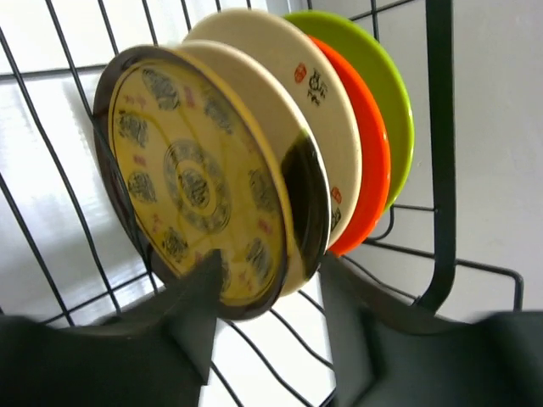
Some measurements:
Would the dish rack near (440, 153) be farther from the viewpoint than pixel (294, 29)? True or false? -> true
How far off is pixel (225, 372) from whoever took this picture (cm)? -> I'd estimate 30.8 cm.
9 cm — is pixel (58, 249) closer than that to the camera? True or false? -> false
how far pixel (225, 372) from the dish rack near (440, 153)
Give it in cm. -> It's about 26.0 cm.
